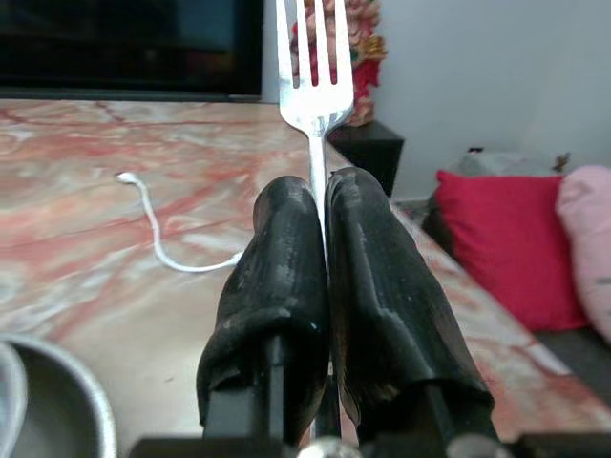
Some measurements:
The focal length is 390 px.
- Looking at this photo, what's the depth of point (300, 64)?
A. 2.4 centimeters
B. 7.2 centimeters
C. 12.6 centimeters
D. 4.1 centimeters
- C
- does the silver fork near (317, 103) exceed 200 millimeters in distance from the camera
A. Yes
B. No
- B
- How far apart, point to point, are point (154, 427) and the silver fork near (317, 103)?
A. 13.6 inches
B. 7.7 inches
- B
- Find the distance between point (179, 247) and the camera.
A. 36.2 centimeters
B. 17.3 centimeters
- A
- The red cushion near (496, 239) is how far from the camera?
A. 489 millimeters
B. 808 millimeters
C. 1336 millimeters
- B
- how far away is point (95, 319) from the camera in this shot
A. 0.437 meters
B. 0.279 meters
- B
